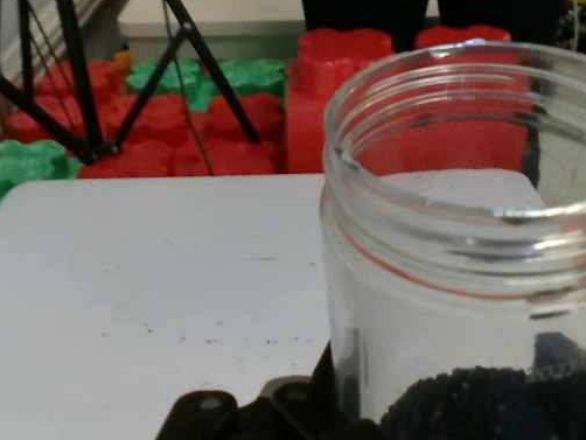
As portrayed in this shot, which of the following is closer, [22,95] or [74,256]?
[74,256]

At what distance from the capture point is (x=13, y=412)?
1.806 ft

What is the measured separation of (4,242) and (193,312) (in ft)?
0.79

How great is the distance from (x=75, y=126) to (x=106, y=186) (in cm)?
29.3

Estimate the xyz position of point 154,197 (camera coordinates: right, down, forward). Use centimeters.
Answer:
(-15.7, -2.5, 80.7)

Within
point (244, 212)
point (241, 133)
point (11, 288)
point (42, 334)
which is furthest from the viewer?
point (241, 133)

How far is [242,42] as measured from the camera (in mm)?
1298

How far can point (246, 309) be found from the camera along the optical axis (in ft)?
2.09

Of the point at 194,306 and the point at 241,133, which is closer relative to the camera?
the point at 194,306

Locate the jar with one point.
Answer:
(492, 259)

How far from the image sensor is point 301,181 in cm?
82.3

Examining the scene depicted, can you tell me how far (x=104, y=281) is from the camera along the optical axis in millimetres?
683

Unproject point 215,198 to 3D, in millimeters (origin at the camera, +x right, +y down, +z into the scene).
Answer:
(-88, -24, 801)

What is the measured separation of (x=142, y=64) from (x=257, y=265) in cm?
72.4

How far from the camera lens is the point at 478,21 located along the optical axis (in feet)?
3.05

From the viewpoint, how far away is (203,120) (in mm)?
1138

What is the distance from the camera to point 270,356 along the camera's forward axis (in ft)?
1.93

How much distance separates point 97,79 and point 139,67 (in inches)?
3.05
